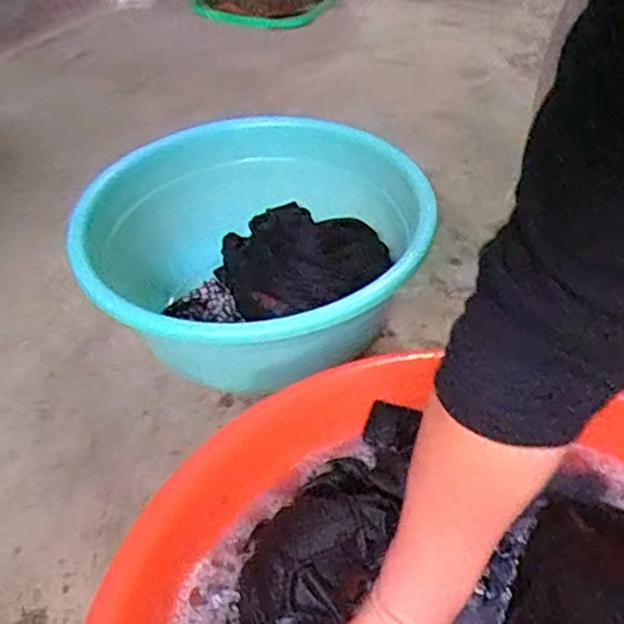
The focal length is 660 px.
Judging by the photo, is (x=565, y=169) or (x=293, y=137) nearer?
(x=565, y=169)

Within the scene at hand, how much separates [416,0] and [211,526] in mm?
1310

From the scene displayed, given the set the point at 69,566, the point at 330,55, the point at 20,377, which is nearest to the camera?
the point at 69,566

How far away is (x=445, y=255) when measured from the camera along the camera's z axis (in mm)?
856

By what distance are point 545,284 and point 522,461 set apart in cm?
9.8

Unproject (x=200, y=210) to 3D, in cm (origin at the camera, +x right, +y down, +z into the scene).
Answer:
(-13.6, -12.4, 80.9)

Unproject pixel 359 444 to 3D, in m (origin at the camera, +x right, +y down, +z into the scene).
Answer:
(0.038, 0.105, 0.528)

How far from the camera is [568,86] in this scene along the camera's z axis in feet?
0.903

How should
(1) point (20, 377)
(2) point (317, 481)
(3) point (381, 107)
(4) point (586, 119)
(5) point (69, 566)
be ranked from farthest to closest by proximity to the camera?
(3) point (381, 107), (1) point (20, 377), (5) point (69, 566), (2) point (317, 481), (4) point (586, 119)

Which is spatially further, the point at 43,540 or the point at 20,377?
the point at 20,377

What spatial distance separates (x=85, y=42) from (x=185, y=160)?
24.02 inches

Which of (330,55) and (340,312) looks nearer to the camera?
(340,312)

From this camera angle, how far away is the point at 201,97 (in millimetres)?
1166

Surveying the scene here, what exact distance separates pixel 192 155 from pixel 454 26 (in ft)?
2.450

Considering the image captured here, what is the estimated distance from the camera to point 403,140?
1.053m

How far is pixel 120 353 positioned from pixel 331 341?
258mm

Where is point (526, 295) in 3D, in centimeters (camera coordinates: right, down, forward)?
(10.3, -0.8, 31.6)

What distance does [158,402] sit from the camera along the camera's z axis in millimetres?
705

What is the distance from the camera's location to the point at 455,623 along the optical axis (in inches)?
17.59

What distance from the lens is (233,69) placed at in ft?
3.754

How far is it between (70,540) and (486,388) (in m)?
0.426

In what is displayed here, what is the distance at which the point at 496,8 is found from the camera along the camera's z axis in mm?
1364

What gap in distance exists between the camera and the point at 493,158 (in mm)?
1050
